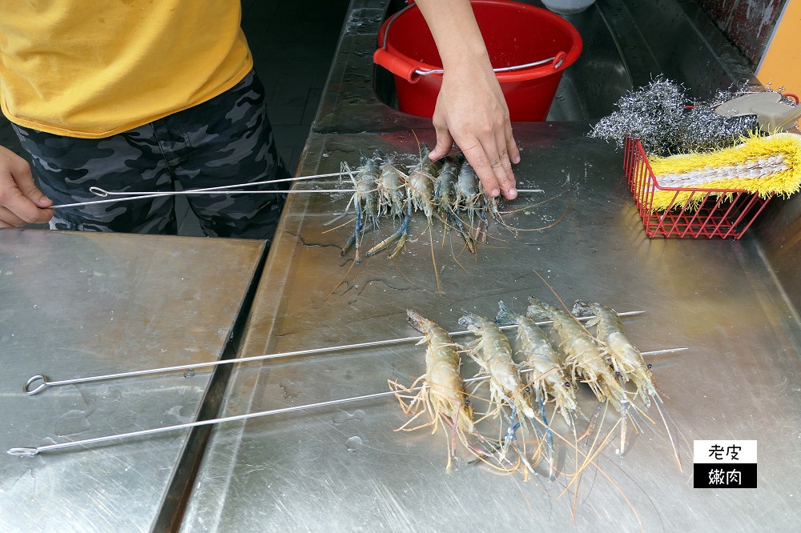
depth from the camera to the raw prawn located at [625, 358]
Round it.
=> around 22 inches
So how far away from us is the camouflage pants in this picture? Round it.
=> around 31 inches
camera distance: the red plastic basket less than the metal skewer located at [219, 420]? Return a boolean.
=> false
